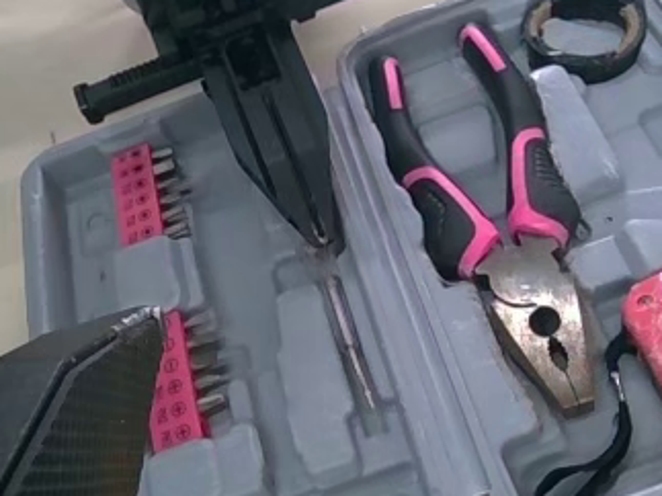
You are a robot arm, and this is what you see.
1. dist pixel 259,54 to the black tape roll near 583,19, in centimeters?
12.9 cm
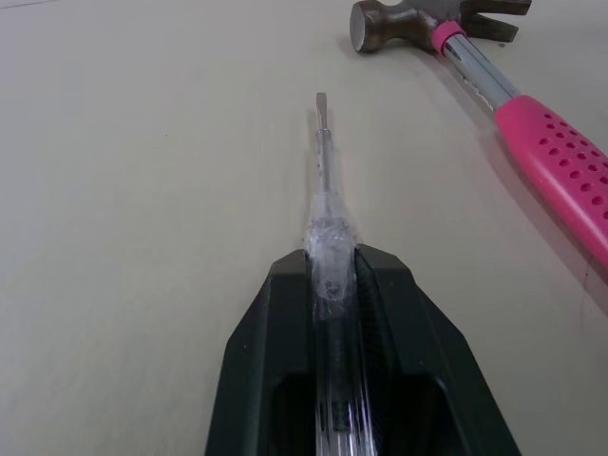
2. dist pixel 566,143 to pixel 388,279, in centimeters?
8.7 cm
